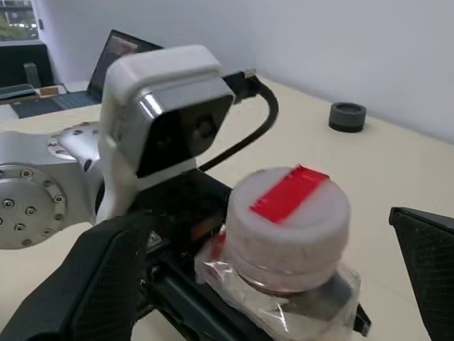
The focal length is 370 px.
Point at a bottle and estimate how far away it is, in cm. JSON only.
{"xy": [272, 265], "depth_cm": 11.1}
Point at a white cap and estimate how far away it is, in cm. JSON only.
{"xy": [291, 256], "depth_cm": 10.8}
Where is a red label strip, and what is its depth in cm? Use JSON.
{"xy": [291, 191], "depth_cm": 12.0}
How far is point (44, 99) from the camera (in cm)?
100.7
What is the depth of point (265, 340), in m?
0.122
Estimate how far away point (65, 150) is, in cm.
21.9
